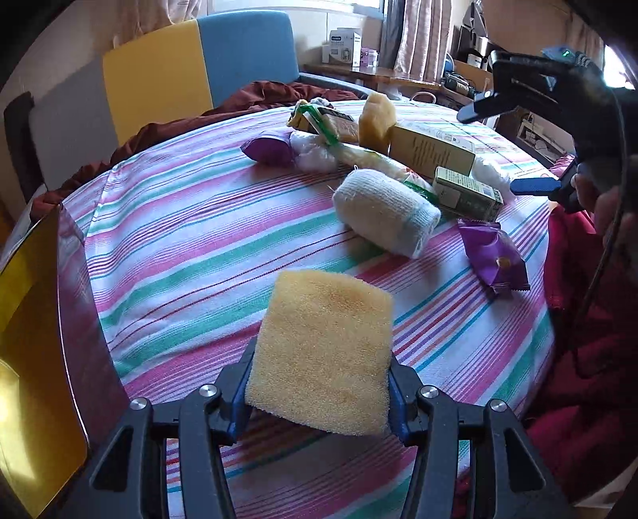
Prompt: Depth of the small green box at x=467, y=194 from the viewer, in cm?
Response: I'd say 18.3 cm.

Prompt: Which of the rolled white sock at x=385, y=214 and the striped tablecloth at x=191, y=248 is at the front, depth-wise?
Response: It looks like the rolled white sock is nearer.

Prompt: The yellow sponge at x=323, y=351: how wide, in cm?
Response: My estimate is 5.4 cm.

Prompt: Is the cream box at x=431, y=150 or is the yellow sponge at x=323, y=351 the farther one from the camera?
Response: The cream box is the more distant one.

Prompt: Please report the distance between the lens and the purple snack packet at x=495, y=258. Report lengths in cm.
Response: The camera is 13.8 cm from the purple snack packet at x=495, y=258.

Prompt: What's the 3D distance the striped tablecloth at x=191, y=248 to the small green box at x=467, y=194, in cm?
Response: Around 23.9 cm, point to point.

